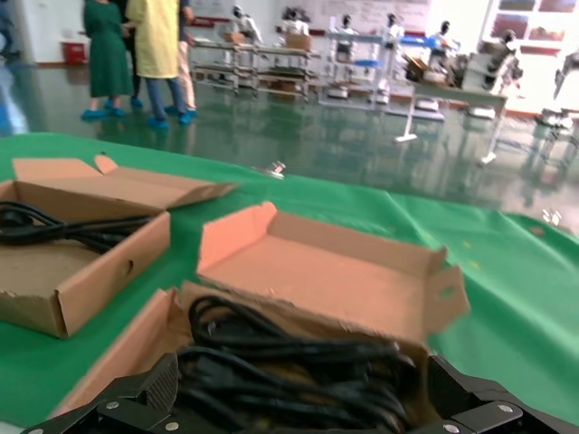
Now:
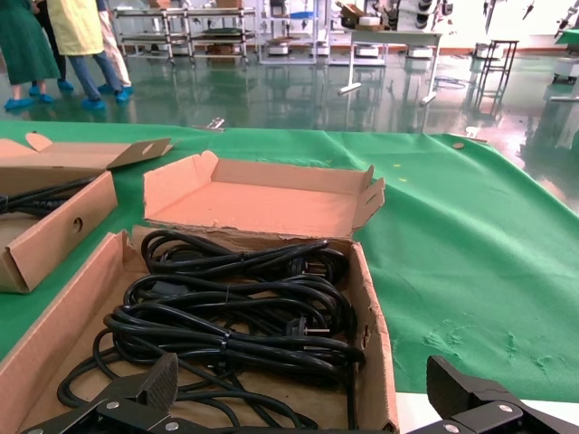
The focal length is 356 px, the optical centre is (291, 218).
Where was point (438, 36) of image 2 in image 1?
[504, 99]
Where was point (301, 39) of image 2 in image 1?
[362, 85]
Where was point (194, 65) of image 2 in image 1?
[256, 97]
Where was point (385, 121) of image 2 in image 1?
[436, 175]
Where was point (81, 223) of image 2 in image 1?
[132, 265]
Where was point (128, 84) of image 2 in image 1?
[193, 108]
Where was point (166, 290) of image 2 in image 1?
[209, 371]
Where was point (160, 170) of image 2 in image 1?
[219, 222]
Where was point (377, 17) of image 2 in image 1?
[443, 74]
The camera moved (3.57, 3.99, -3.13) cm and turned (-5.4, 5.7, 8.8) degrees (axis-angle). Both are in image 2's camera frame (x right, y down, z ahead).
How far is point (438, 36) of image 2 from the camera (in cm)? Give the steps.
In image 1: (504, 99)
Lens distortion: small
Without the rotation = (504, 99) rotated by (5.4, -5.7, -8.8) degrees = (443, 39)
Parallax in x = 443 − 438 = 5 px, too small to triangulate
Estimated depth ≈ 274.4 cm
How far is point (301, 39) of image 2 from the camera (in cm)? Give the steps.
In image 1: (362, 85)
Lens distortion: small
Without the rotation = (362, 85) rotated by (5.4, -5.7, -8.8) degrees = (304, 40)
Parallax in x = 304 − 301 = 3 px, too small to triangulate
Estimated depth ≈ 460.7 cm
